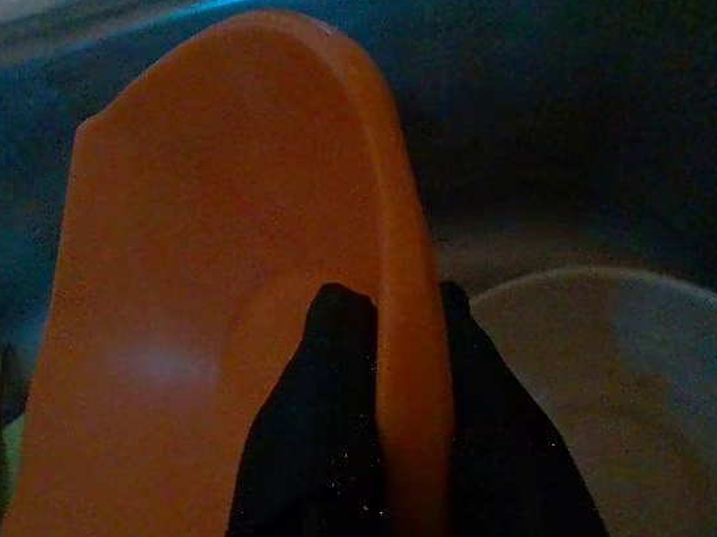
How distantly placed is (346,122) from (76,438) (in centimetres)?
17.0

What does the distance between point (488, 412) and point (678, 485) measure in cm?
18.8

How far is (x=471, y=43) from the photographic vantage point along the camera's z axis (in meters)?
0.233

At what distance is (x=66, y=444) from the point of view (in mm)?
195

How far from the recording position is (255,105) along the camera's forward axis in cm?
13.7

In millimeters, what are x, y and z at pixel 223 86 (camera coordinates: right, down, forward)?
(-37, -50, 142)

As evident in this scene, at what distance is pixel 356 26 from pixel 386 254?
192mm

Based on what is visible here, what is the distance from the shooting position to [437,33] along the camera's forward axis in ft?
0.762

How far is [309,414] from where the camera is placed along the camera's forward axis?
0.206ft

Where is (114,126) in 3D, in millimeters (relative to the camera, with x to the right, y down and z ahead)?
(-83, -49, 175)

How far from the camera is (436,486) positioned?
0.203 ft

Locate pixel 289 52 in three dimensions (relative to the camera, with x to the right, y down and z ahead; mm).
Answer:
(-15, -47, 113)

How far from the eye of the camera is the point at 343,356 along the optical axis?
7.1 centimetres

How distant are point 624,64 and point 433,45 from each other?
8.0 cm

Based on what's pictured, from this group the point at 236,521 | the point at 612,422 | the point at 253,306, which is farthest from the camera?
the point at 612,422

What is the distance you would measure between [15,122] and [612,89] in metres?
0.280

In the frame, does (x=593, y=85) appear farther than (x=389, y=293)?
Yes

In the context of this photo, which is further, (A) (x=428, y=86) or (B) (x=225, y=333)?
(A) (x=428, y=86)

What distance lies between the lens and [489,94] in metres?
0.245

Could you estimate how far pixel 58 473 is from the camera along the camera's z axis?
19.2 cm

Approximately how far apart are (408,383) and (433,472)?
0.011m

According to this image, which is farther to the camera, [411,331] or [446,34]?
[446,34]

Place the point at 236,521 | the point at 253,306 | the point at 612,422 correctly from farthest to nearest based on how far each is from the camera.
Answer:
the point at 612,422 → the point at 253,306 → the point at 236,521
